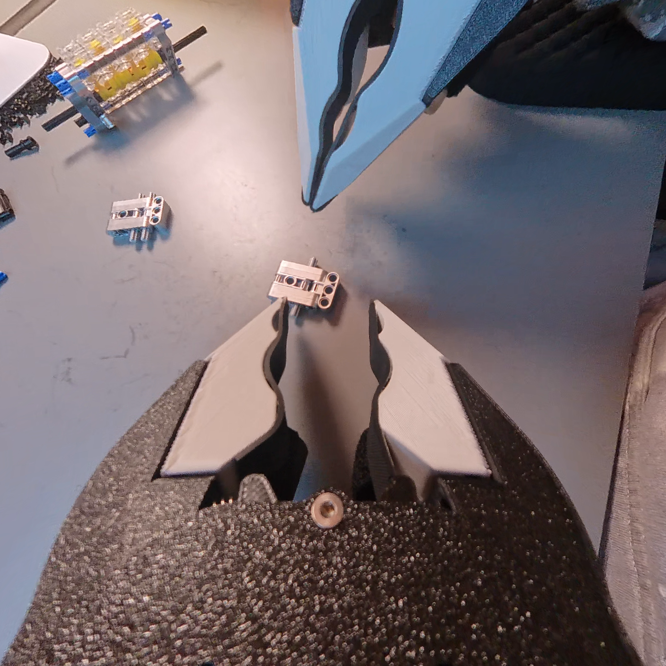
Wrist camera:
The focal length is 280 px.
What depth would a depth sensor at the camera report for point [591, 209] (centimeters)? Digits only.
17.0

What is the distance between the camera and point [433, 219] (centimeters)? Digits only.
17.8

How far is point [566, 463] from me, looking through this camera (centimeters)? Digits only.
12.9

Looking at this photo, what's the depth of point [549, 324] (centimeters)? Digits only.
15.0

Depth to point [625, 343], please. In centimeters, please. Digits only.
14.4

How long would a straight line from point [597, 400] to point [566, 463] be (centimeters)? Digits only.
3.5

